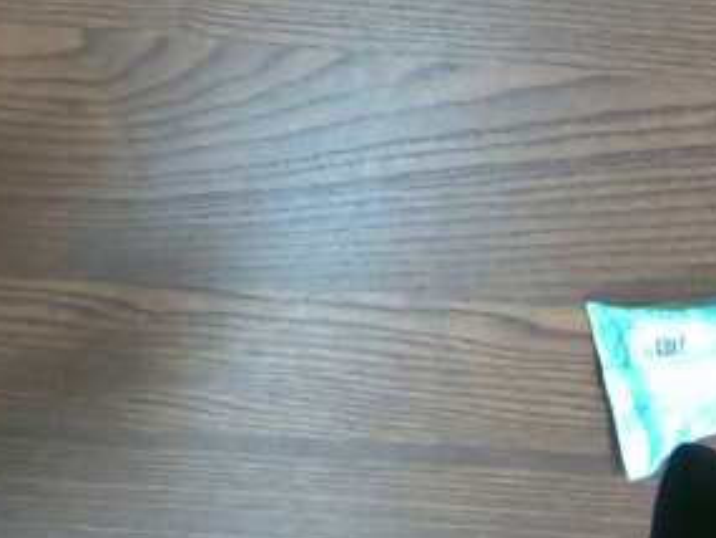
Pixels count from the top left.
1. Where along the depth axis is the spot at (x=43, y=501), counting from the camera? A rough figure will do. Don't use digits.
Thirty-nine centimetres.
2. How far away does the spot at (x=74, y=403) sit from the point where this was shot? A rough figure will do. Don't use digits.
Thirty-nine centimetres.
3. what is distance of the spot at (x=317, y=51) to the camera
A rough figure will do. Don't use digits.
Forty centimetres.
4. Where along the depth axis is the spot at (x=345, y=230), counting from the camera? A rough figure will do. Don't use digits.
Forty-one centimetres.
5. From the camera, how far is the spot at (x=177, y=406)? A rough figure will do. Don't use digits.
Forty centimetres.
6. Find the distance between the spot at (x=18, y=290) and the camera. A rough figure will do. Don't use digits.
Thirty-eight centimetres.
7. Checking: how far is the spot at (x=428, y=514) from my camera right now? A rough figure will do. Don't use digits.
Forty-three centimetres.
